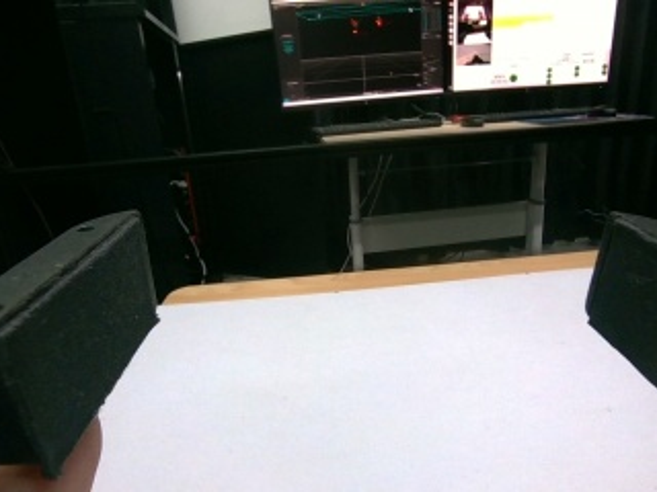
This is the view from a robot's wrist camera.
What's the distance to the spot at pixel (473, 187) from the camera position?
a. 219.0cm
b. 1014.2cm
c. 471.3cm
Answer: a
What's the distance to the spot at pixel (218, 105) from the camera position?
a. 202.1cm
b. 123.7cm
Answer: a
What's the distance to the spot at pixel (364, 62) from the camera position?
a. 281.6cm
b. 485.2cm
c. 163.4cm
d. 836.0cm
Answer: c
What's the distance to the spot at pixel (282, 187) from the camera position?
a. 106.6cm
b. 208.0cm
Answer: b
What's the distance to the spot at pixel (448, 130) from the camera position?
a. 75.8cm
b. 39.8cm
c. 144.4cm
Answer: c
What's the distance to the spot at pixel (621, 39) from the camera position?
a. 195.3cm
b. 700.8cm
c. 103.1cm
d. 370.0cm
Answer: a
